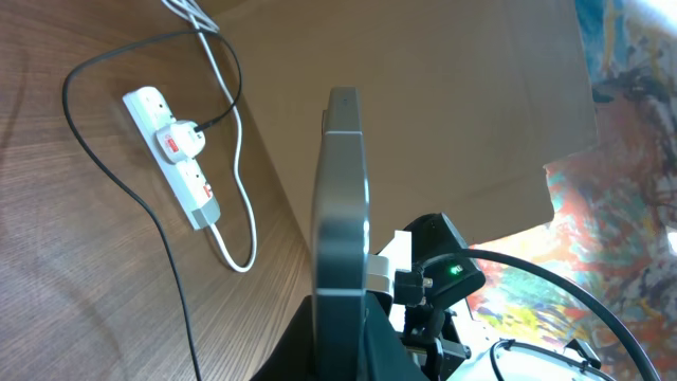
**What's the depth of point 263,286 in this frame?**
63.5 centimeters, roughly.

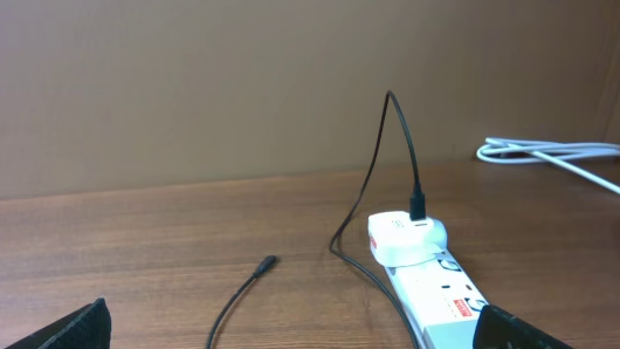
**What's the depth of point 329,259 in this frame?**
41.2 centimeters, roughly.

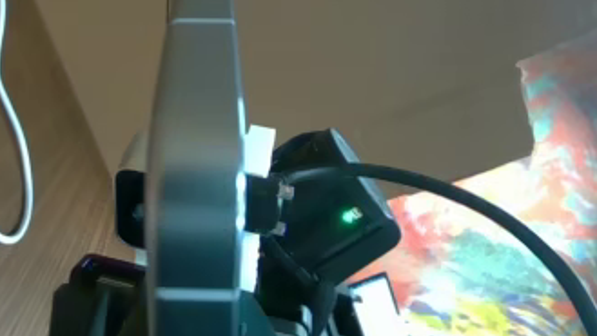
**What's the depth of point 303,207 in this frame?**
29.6 centimeters, roughly.

